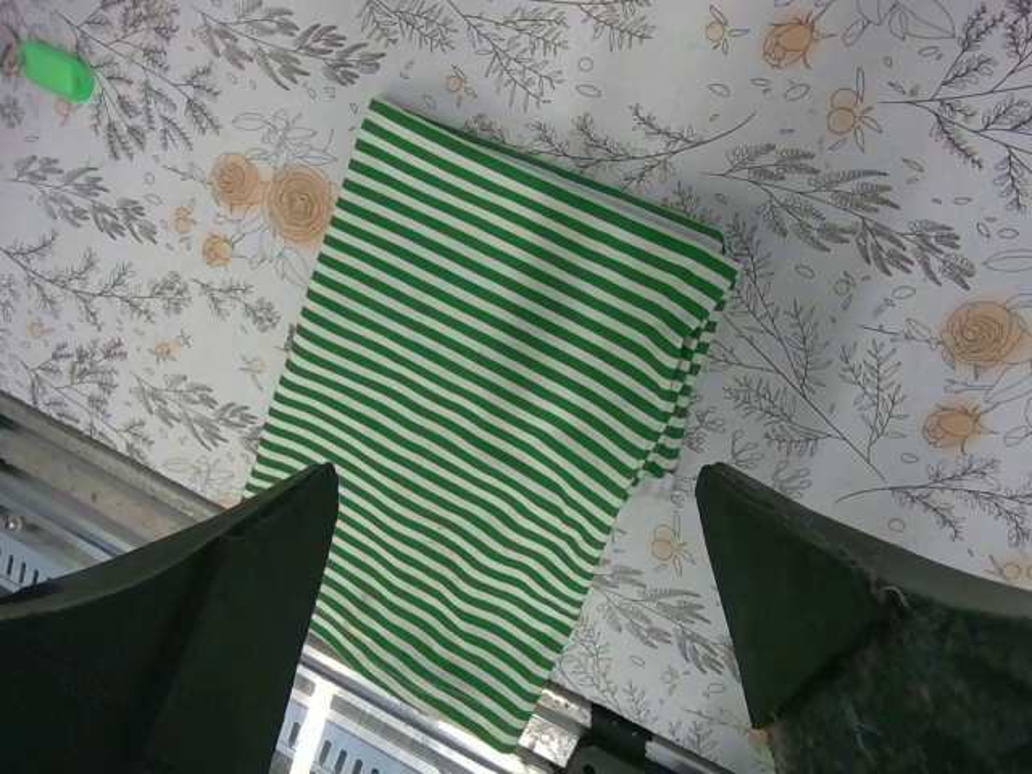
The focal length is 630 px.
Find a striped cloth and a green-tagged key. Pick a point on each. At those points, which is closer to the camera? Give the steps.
Striped cloth: pixel (507, 323), depth ~ 29.7 cm
Green-tagged key: pixel (52, 68), depth ~ 34.3 cm
Comparison: 29.7 < 34.3
Answer: striped cloth
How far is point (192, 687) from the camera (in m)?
0.084
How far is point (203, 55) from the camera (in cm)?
32.5
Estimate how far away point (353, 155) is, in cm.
30.1
